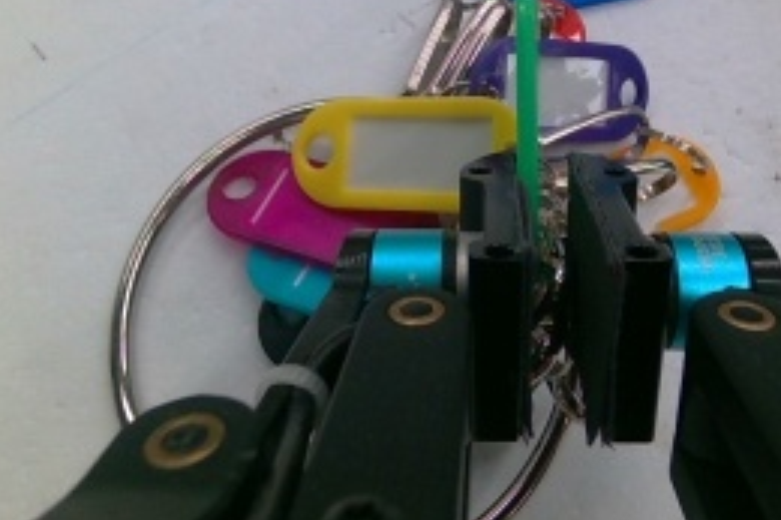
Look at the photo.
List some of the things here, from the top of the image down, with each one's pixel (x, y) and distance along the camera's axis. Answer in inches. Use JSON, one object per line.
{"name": "purple key tag", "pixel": [578, 79], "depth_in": 5.5}
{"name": "yellow key tag", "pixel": [367, 154], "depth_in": 4.9}
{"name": "orange key tag", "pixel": [695, 169], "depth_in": 5.7}
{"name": "pink key tag", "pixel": [256, 196], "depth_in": 4.9}
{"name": "blue key tag", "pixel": [286, 281], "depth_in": 4.7}

